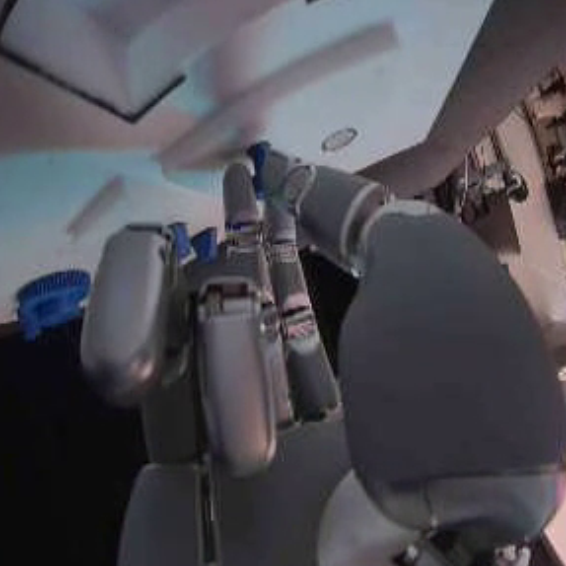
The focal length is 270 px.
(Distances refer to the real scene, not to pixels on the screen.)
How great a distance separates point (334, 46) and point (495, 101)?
20.4 cm

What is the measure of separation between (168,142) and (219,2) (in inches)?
2.69

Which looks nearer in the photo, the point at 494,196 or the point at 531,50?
the point at 531,50

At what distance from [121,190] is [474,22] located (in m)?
0.17

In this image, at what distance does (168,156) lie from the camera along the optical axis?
0.11m

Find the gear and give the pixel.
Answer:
(52, 304)

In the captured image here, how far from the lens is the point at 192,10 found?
39mm

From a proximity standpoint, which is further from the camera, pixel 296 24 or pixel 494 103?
pixel 494 103

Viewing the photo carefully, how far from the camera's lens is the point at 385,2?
0.06 meters

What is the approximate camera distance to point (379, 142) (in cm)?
17.9

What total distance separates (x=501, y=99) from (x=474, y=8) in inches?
6.36

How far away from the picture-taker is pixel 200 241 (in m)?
0.20

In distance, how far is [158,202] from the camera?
0.14 metres

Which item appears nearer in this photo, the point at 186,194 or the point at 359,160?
the point at 186,194

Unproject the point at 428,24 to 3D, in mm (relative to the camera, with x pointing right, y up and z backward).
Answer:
(54, 84, -75)

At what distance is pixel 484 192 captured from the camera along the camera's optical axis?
1163mm

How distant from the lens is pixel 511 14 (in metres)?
0.07

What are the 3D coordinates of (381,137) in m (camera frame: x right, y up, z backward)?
(0.069, 0.085, -0.171)
